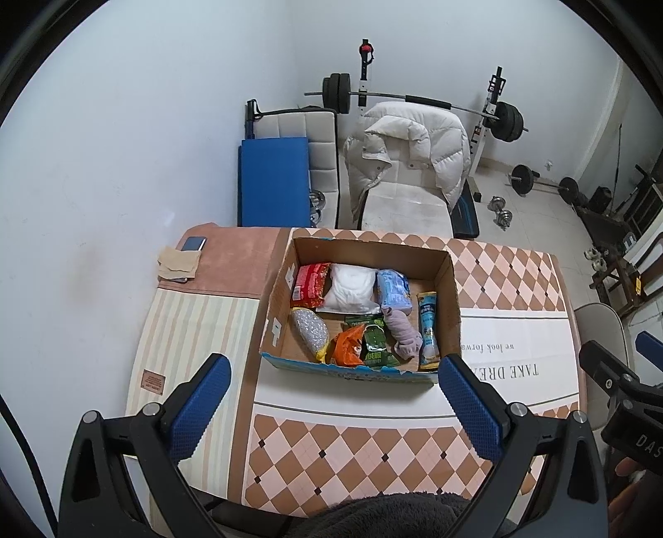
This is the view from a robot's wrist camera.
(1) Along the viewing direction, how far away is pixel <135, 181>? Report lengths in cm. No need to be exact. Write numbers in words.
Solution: Forty-five centimetres
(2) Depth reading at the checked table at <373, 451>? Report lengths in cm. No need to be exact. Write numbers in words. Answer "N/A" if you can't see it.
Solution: Thirty-nine centimetres
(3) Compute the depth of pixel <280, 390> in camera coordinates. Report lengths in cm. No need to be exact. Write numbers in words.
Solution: Forty-six centimetres
